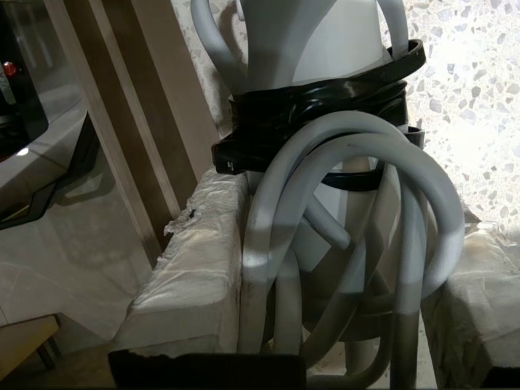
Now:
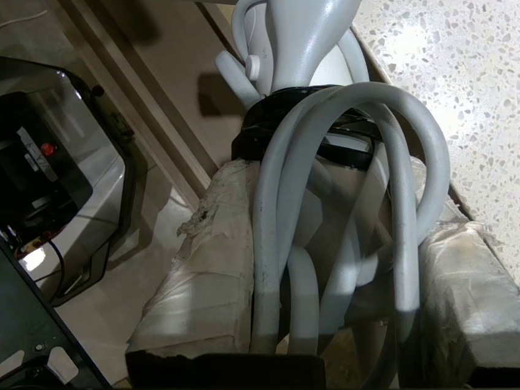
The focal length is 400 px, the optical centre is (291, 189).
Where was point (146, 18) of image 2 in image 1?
out of view
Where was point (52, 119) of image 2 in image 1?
[22, 37]
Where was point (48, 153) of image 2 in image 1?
[10, 73]
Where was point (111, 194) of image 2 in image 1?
[66, 136]
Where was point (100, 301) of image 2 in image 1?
[47, 234]
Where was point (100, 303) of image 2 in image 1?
[46, 235]
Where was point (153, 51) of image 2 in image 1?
out of view
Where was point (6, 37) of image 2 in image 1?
out of view
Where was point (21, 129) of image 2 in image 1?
out of view
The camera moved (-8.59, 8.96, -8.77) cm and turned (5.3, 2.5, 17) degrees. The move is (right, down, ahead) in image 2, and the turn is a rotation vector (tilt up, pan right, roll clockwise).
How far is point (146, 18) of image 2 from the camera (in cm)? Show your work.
Same point in image 1: out of view, so can't triangulate
Depth ~ 77.5 cm
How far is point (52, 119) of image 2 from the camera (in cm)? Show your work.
Same point in image 1: (22, 37)
Lens distortion: small
Without the rotation = (22, 37) rotated by (-5.3, -2.5, -17) degrees = (-26, 161)
Parallax in x = -26 - 52 = -78 px
Pixels from centre = -26 - 291 = -317 px
Depth = (focal length * move right - pixels from centre * move ahead) / parallax = (400 * (-8.59) - (-317) * (-8.77)) / (-78) = (-3436 - 2780.09) / (-78) = -6216.09 / (-78) = 79.7 cm
